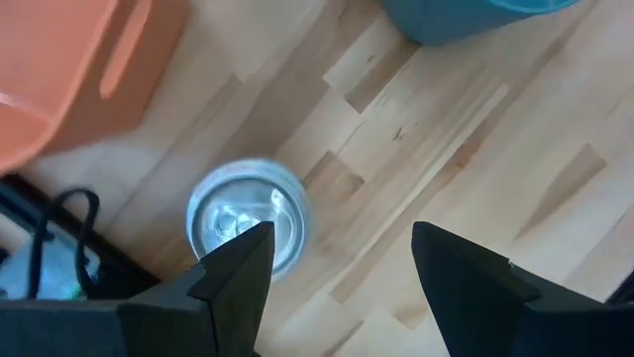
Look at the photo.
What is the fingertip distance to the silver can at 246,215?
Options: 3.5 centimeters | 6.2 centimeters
6.2 centimeters
